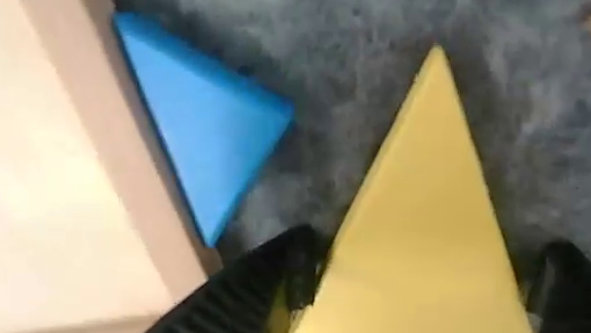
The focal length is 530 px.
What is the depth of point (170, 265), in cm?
11.6
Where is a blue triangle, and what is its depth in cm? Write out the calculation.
Pixel: (218, 121)
Edges: (159, 132), (261, 89)
Size in pixels = √((261 - 159)² + (132 - 89)²) = 111 px
Physical size ≈ 2.2 cm
Depth = focal length × physical size / size in pixels = 530 × 2.2 / 111 = 10.5 cm
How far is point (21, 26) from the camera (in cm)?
9.9
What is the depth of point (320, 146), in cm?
11.6
